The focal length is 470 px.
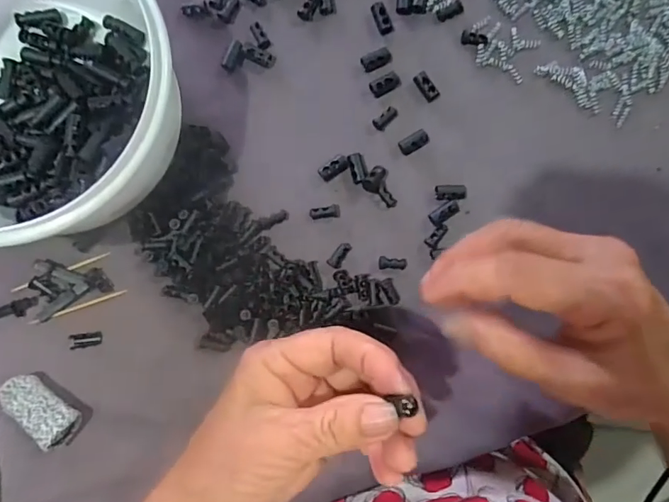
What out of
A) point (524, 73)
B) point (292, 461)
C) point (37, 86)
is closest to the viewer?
point (292, 461)

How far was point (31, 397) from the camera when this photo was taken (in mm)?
276

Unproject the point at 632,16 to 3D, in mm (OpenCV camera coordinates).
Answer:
(198, -155, 311)

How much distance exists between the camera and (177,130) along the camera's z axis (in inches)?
11.29

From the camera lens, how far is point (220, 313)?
286mm

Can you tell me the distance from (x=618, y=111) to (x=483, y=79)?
0.092m

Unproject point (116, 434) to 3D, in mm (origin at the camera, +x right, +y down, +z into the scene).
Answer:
(-133, 112, 293)

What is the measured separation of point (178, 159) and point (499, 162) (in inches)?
7.95

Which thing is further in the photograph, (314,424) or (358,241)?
(358,241)

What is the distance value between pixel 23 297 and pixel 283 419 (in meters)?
0.193

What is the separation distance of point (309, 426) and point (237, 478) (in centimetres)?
3.7

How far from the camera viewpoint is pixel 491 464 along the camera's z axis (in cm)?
32.1

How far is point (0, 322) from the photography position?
28.8 centimetres

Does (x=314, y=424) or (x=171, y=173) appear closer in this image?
(x=314, y=424)

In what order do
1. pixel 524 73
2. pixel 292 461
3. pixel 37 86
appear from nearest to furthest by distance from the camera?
pixel 292 461, pixel 37 86, pixel 524 73

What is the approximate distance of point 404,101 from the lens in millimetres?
307

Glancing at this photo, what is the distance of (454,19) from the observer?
308 millimetres

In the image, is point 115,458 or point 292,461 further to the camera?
point 115,458

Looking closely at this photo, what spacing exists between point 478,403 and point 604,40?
0.825ft

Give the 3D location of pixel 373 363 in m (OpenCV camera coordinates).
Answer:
(0.017, 0.049, 0.206)

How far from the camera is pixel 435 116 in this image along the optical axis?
0.306 meters

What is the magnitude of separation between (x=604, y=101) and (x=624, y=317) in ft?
0.637

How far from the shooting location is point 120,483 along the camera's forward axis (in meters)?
0.295
